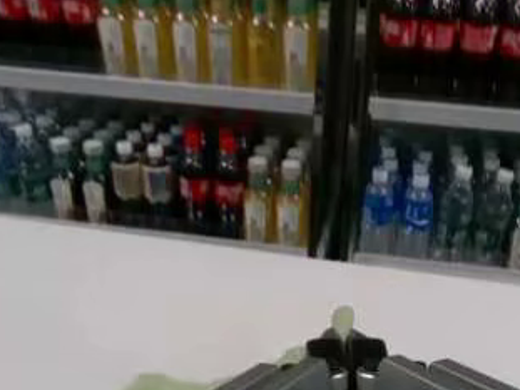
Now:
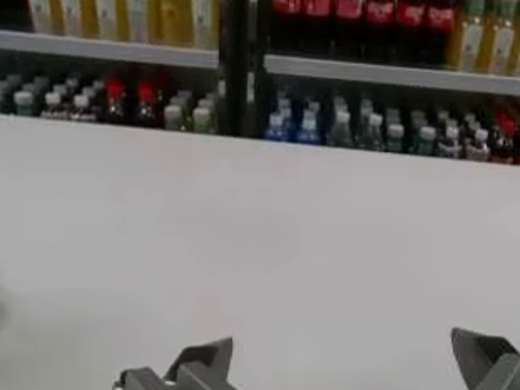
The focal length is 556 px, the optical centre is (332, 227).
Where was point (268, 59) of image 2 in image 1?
[373, 103]
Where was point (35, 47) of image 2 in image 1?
[110, 91]
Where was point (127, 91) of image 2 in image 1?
[208, 138]
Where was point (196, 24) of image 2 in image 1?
[288, 61]
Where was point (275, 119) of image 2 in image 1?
[378, 175]
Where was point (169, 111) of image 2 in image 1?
[253, 164]
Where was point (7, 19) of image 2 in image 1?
[78, 59]
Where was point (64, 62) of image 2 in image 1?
[141, 106]
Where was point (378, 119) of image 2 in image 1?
[508, 176]
